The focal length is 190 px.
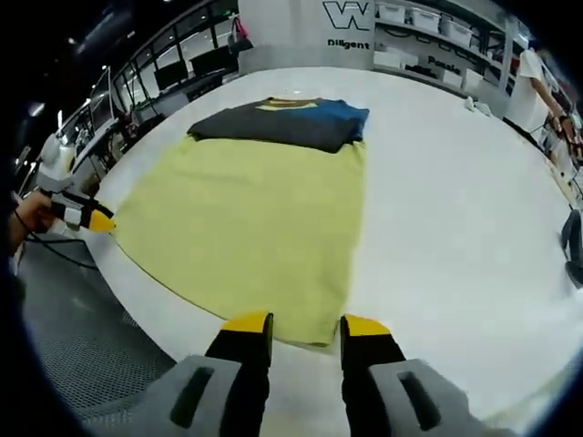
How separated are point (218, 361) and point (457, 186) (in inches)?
11.42

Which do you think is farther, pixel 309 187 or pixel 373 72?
pixel 373 72

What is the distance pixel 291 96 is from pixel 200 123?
229 millimetres

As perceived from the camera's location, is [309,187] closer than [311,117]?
Yes

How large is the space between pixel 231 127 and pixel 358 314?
0.340 meters

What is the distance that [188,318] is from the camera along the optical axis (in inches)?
4.97

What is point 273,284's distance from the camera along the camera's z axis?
0.456 ft

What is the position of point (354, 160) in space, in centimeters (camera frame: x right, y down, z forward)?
(6.4, -8.2, 21.7)

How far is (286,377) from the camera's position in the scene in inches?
3.93

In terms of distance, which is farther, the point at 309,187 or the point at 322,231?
the point at 309,187

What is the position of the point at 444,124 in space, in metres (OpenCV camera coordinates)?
(0.324, -0.238, 0.301)

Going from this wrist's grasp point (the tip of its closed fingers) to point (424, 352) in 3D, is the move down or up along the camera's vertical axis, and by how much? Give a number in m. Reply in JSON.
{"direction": "down", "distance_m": 0.035}

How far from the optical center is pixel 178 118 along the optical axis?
457 mm

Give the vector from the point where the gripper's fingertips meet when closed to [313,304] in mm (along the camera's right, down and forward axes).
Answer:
(-3, -2, 0)

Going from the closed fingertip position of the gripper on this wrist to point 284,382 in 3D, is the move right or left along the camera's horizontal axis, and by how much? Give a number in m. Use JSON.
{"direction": "left", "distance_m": 0.023}

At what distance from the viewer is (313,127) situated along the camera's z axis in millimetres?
265

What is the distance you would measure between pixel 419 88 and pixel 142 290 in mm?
970

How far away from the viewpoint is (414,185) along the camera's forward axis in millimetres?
190

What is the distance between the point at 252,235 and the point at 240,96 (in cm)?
52.6

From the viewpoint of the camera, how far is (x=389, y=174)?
20.2cm

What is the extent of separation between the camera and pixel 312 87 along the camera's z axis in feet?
1.468

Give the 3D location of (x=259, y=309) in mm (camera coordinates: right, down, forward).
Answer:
(-31, 59, 128)

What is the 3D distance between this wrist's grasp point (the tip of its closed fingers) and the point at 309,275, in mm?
25

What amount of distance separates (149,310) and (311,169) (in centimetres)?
22.9

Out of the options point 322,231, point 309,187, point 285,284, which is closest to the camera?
point 285,284

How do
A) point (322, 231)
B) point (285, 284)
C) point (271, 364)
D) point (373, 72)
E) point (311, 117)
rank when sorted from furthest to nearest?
point (373, 72)
point (311, 117)
point (322, 231)
point (285, 284)
point (271, 364)

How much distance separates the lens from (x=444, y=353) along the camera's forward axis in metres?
0.092
